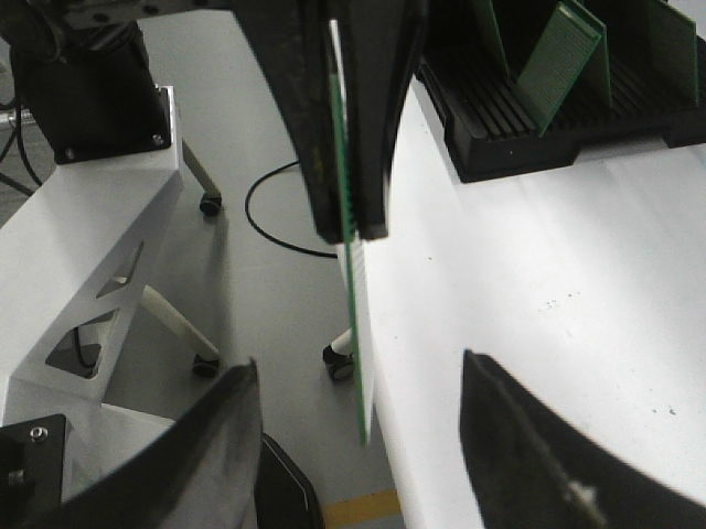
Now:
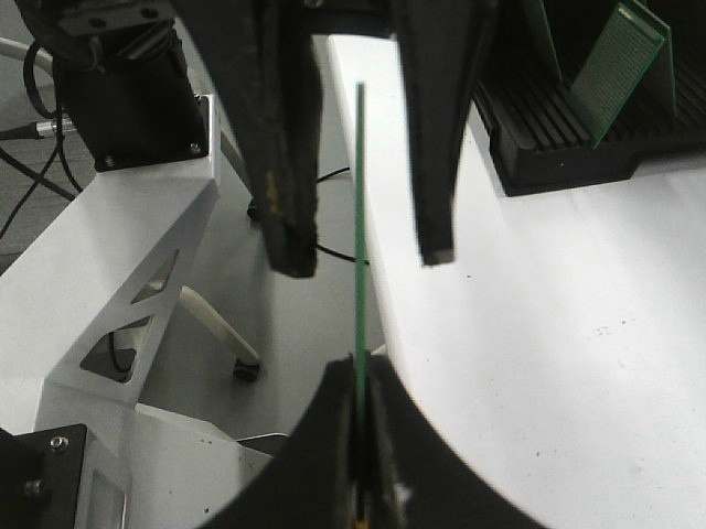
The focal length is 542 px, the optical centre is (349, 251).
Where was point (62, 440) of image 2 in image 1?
[42, 430]
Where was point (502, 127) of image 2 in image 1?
[456, 118]
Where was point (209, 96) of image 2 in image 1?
[168, 87]
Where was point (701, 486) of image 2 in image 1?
[642, 437]
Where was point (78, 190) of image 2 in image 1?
[38, 183]
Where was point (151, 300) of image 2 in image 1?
[116, 293]
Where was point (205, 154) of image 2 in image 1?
[168, 146]
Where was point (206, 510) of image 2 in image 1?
hidden
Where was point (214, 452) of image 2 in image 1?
hidden
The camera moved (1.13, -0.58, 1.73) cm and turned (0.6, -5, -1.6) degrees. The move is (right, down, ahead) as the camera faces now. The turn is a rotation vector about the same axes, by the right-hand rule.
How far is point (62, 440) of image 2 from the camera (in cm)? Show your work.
Same point in image 1: (42, 430)
Lens distortion: small
With the camera's turn undone = (42, 430) rotated by (-0.6, 5, 1.6) degrees = (96, 421)
Parallax in x = 96 - 62 = 34 px
Pixels from centre = 96 - 349 = -253 px
Depth = (focal length * move right - pixels from centre * move ahead) / parallax = (542 * 1.13 - (-253) * 1.73) / 34 = (612.46 - (-437.69)) / 34 = 1050.15 / 34 = 30.9 cm
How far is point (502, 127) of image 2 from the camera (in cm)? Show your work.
Same point in image 1: (456, 118)
Lens distortion: small
With the camera's turn undone = (456, 118) rotated by (-0.6, 5, 1.6) degrees = (509, 125)
Parallax in x = 509 - 502 = 7 px, too small to triangulate
Depth by eye: about 41.1 cm
